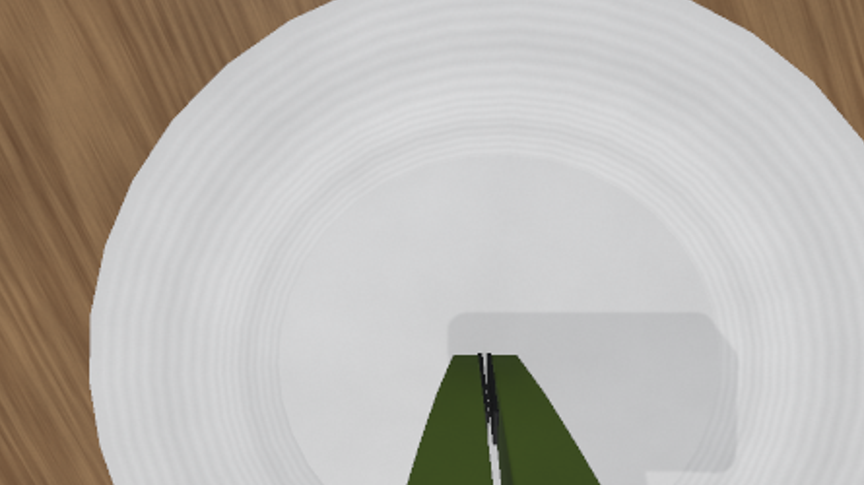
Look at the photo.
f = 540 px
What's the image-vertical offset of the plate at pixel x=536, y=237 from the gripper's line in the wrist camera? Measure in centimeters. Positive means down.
-3.4
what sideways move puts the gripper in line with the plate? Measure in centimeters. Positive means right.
1.4
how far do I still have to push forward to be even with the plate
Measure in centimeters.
1.0
